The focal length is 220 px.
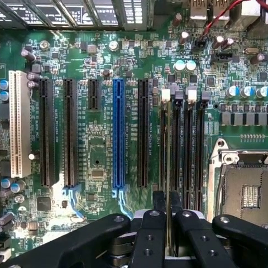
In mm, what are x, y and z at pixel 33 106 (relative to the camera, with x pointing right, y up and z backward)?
(-85, 23, -190)

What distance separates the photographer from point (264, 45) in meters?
0.180

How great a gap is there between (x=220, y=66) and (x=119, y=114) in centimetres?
9.5

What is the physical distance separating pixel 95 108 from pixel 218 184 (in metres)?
0.123

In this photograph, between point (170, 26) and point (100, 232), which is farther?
point (170, 26)

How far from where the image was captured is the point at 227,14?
16.5 cm

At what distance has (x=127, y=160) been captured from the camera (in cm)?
19.0

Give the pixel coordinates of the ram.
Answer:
(168, 151)

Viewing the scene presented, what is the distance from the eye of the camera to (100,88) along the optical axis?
7.34 inches

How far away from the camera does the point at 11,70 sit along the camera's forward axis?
0.190 metres

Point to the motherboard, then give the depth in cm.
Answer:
[98, 55], 18.7 cm

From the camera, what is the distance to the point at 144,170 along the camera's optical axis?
0.601 feet

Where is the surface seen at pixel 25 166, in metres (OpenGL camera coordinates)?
(-0.088, -0.026, -0.182)

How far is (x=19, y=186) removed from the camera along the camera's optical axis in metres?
0.187

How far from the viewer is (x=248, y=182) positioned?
7.25 inches

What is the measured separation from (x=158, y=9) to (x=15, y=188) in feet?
0.618
